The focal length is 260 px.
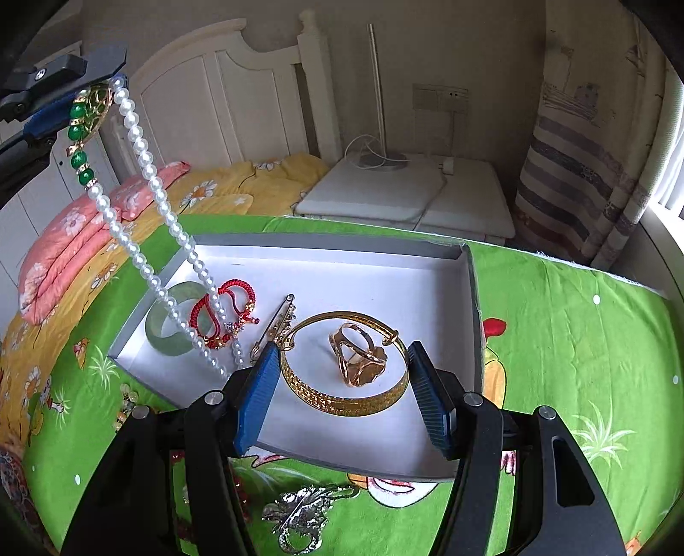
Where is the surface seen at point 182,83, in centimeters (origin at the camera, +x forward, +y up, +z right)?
(74.3, 87.9, -71.3)

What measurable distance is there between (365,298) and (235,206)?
661 mm

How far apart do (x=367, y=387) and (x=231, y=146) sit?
1145mm

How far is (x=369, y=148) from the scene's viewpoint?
2.528 ft

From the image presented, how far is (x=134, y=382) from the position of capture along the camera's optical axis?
0.17m

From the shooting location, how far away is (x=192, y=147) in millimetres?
1005

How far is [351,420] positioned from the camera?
0.478 ft

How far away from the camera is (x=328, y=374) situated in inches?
6.66

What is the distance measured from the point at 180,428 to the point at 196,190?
1.07m

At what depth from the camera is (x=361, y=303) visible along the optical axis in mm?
206

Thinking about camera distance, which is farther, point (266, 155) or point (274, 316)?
point (266, 155)

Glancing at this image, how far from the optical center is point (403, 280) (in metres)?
0.21

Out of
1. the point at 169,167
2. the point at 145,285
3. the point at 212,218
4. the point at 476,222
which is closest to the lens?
the point at 145,285

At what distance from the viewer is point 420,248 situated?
207 millimetres

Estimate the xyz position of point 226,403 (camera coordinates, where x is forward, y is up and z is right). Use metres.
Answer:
(0.073, -0.039, -0.038)

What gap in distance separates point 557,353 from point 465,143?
0.79 meters

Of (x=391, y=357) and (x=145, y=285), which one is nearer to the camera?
(x=391, y=357)

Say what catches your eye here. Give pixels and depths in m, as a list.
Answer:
- white headboard [222,99]: 0.787 m
